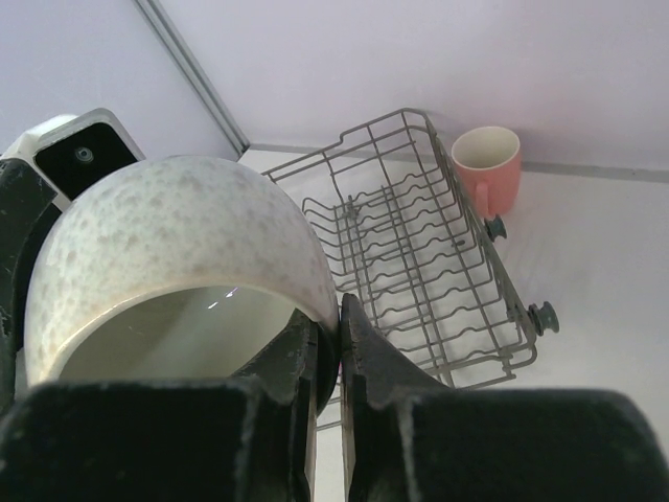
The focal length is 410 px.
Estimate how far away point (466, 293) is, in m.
0.507
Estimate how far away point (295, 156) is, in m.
0.844
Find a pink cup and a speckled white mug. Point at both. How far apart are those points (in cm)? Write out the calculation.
Pink cup: pixel (486, 152), depth ≈ 54.5 cm
Speckled white mug: pixel (180, 264), depth ≈ 9.6 cm
Offset across the image ≈ 27.2 cm
Depth offset = 54.5 - 9.6 = 44.9 cm
Distance = √(offset across the image² + depth offset²) = √(27.2² + 44.9²) = 52.5 cm
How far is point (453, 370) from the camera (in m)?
0.455
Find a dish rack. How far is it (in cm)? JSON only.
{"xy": [408, 245], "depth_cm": 58.6}
